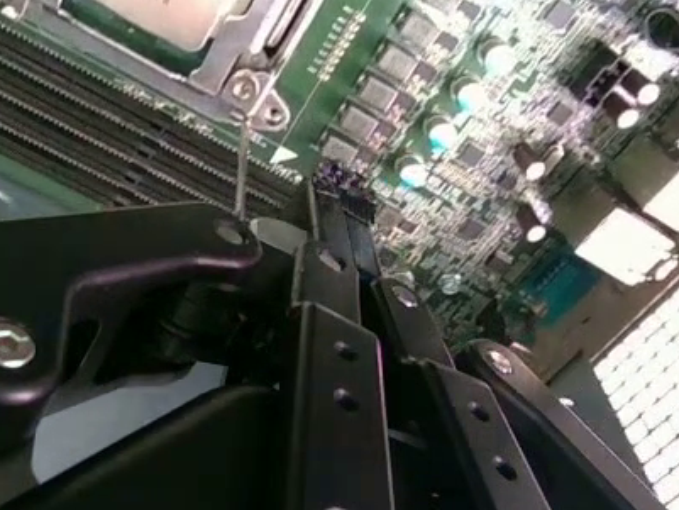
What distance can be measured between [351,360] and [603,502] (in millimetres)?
41

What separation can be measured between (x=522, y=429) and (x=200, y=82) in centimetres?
13.1

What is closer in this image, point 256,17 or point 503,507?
point 503,507

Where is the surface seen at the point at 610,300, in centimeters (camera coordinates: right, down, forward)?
(8.3, 1.4, 21.3)

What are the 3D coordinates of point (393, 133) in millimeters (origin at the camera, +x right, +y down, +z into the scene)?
(16, -37, 207)

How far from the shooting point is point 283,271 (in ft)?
0.387

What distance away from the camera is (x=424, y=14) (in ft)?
0.598

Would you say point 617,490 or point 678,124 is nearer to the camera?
point 617,490

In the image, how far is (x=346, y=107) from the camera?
0.198 m

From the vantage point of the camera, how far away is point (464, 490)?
0.082m

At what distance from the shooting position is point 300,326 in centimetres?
9.5

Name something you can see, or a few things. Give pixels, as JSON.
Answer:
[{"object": "thin wire lever", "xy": [241, 153]}]

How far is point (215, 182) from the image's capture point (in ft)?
0.697

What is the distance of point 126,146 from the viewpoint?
205 mm

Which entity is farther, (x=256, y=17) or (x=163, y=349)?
(x=256, y=17)

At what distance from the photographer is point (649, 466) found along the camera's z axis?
6.91 inches
